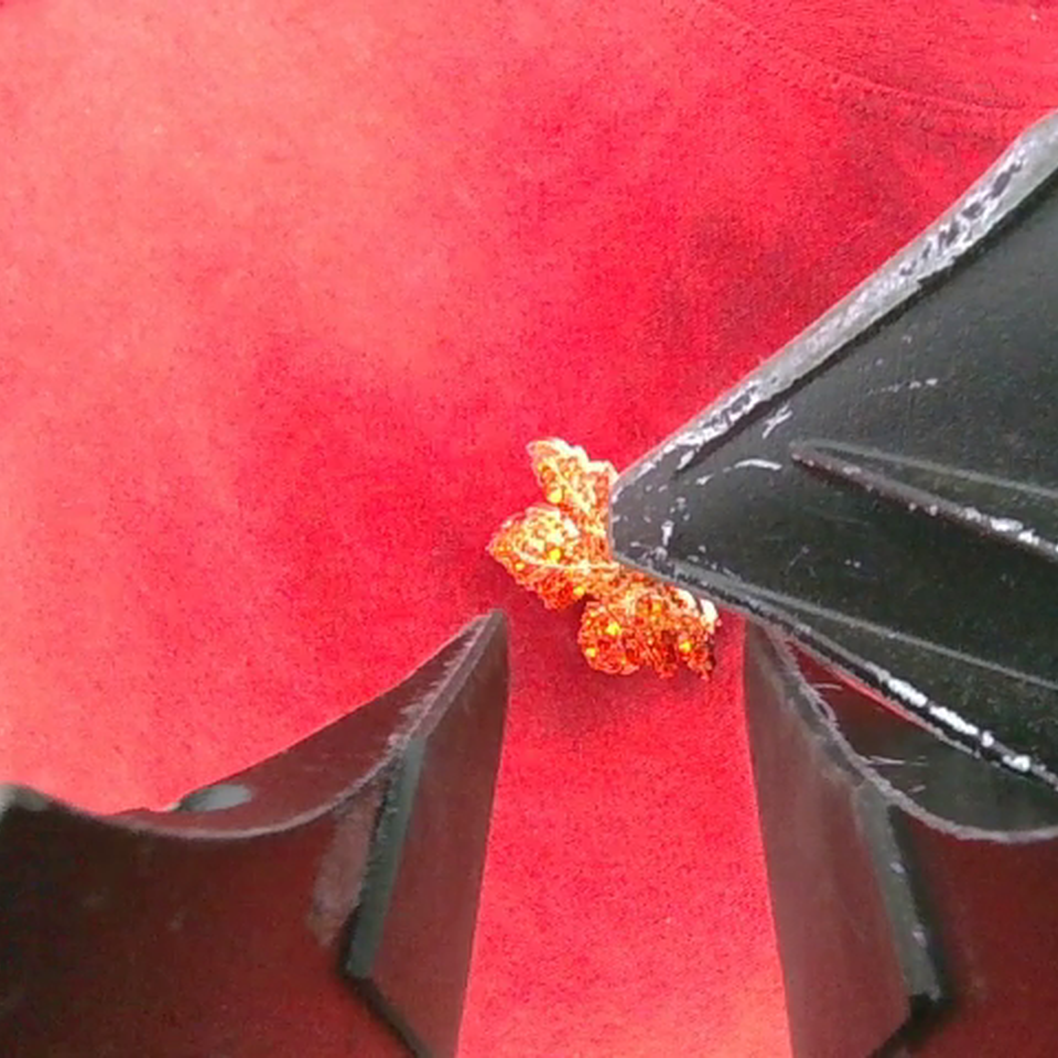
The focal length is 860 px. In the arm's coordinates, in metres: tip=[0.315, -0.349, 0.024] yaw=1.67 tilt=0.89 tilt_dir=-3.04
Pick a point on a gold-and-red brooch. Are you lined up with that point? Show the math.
Gold-and-red brooch: pixel (642, 622)
Where the gripper would land if lowered straight down: (623, 636)
Offset right in the picture ≈ 0.004 m
Offset up in the picture ≈ 0.003 m
Picture right, in the arm's axes = (cos(yaw), sin(yaw)) = (cos(1.67), sin(1.67)) = (-0.099, 0.995)
Picture up, in the arm's axes = (-sin(yaw), cos(yaw)) = (-0.995, -0.099)
Move = offset right × picture right + offset up × picture up = 0.004 × (-0.099, 0.995) + 0.003 × (-0.995, -0.099) = (-0.003, 0.004) m
Target = tip + move = (0.315, -0.349) + (-0.003, 0.004) = (0.312, -0.345) m
Distance to move = √((-0.003)² + 0.004²) = 0.005 m
Lined up (within 0.02 m)? 0.005 < 0.02, so yes
